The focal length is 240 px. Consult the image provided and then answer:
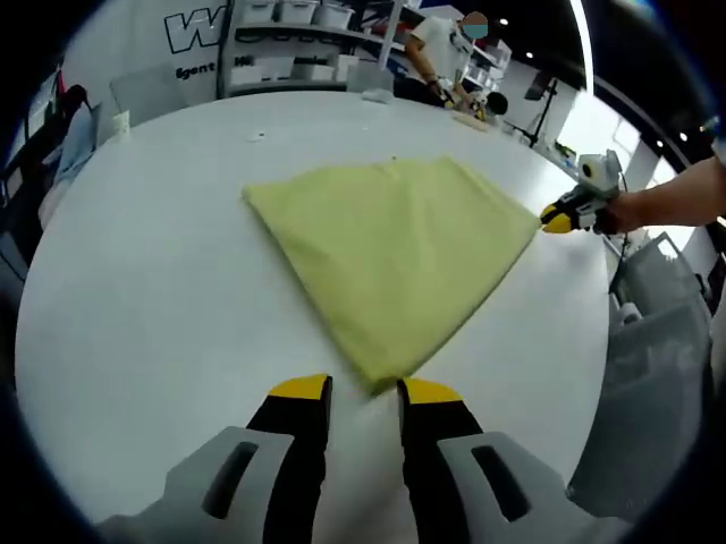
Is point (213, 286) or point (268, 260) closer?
point (213, 286)

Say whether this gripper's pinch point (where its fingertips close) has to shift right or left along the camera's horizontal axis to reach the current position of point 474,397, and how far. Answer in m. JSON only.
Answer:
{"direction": "right", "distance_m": 0.071}

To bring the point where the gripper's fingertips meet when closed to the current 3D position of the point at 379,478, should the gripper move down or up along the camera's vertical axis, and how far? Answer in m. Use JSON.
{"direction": "down", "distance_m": 0.056}

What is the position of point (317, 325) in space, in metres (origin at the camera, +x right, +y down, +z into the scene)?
(-0.031, 0.033, 0.144)

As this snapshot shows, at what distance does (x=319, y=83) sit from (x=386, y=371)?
235.5cm

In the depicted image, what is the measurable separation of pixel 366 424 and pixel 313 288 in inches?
3.54

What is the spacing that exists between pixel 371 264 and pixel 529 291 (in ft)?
0.55

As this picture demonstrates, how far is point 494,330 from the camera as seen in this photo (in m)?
0.17

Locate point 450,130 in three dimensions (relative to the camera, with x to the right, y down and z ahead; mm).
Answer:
(280, -474, 678)

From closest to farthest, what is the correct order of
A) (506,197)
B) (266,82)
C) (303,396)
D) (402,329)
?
(303,396) → (402,329) → (506,197) → (266,82)

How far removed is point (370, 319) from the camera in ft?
0.48

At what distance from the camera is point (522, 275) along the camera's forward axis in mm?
220

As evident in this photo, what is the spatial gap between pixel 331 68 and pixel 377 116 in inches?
74.17

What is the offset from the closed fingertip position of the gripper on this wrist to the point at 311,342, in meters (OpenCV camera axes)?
(-0.031, -0.008, 0.011)

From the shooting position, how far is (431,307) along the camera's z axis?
0.538 feet

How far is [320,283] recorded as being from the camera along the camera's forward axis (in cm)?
15.6

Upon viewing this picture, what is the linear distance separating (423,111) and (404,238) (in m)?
0.97

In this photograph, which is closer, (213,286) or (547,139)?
(213,286)

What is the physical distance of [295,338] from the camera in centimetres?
13.5

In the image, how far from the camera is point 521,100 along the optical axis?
10.690ft

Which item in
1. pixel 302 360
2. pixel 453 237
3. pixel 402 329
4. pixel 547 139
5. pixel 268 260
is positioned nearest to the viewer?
pixel 302 360

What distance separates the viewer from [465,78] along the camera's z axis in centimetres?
259.2

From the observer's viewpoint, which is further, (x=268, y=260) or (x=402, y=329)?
(x=268, y=260)

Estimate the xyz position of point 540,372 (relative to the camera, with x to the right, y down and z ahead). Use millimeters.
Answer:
(141, 82, 146)

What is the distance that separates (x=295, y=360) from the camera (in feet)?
0.41

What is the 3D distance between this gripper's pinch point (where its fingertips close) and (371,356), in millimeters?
8

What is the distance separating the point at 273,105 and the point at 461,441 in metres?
0.75
